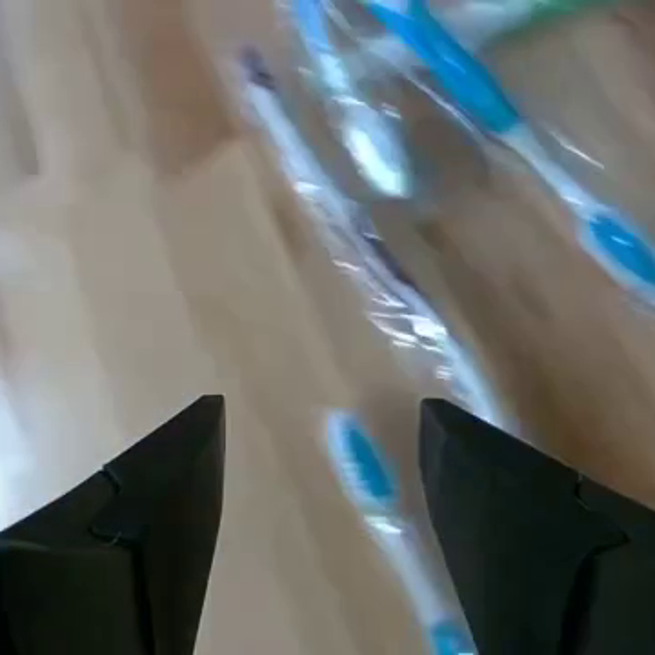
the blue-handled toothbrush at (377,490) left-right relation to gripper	right
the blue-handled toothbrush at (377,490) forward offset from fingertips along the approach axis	58 millimeters
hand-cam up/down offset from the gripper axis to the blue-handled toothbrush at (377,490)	down by 52 millimeters
